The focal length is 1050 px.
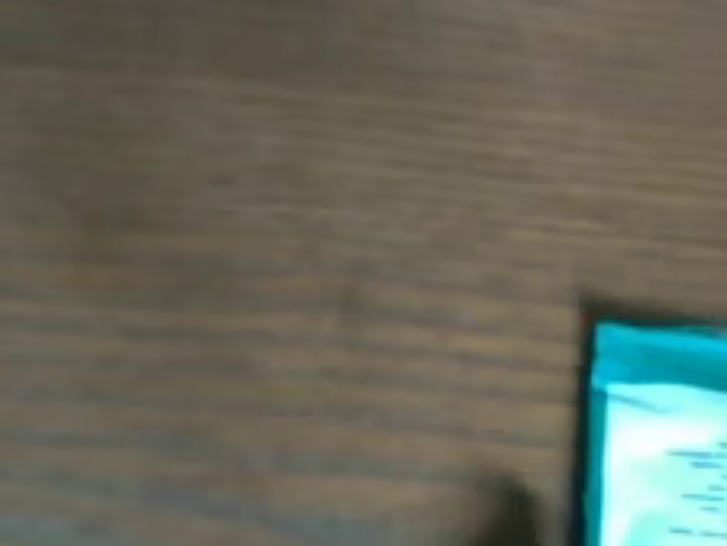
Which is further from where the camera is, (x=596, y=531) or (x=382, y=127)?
(x=382, y=127)

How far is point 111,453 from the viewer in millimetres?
308

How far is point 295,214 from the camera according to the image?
330 mm

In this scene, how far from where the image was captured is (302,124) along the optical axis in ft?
1.101

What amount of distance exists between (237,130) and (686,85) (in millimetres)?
156

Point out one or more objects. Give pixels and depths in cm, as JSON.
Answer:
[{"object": "brown wooden counter", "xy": [88, 218], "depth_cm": 31.8}]

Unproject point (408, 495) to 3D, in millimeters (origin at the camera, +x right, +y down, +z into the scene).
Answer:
(14, 69, 322)

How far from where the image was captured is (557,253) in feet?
1.134

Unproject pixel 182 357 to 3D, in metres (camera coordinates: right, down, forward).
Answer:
(-0.052, 0.025, 0.316)

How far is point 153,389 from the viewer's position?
12.32 inches

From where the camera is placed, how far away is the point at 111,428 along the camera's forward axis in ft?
1.013

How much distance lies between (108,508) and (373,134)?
13.9 cm

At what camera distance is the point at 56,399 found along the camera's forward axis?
307 millimetres

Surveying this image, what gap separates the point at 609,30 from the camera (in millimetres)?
363

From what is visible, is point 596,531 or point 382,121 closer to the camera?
point 596,531

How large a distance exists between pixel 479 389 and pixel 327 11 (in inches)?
5.05
